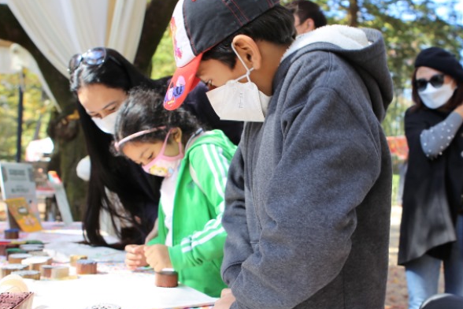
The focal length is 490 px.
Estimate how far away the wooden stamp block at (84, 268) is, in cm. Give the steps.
Opposite edges: (75, 266), (97, 266)
Physical size ≈ 7.9 cm
Size in pixels = 97 - 75 = 22 px
Distance = focal length · physical size / size in pixels = 490 · 7.9 / 22 = 176.0 cm
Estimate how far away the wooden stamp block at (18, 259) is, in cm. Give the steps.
Opposite edges: (7, 256), (30, 256)
Physical size ≈ 8.8 cm
Size in pixels = 30 - 7 = 23 px
Distance = focal length · physical size / size in pixels = 490 · 8.8 / 23 = 187.5 cm
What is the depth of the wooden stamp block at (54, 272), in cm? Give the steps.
Opposite edges: (40, 271), (69, 272)
Physical size ≈ 9.8 cm
Size in pixels = √((69 - 40)² + (272 - 271)²) = 29 px
Distance = focal length · physical size / size in pixels = 490 · 9.8 / 29 = 165.6 cm
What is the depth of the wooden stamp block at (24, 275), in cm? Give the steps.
Opposite edges: (12, 273), (40, 276)
Physical size ≈ 9.3 cm
Size in pixels = √((40 - 12)² + (276 - 273)²) = 28 px
Distance = focal length · physical size / size in pixels = 490 · 9.3 / 28 = 162.8 cm
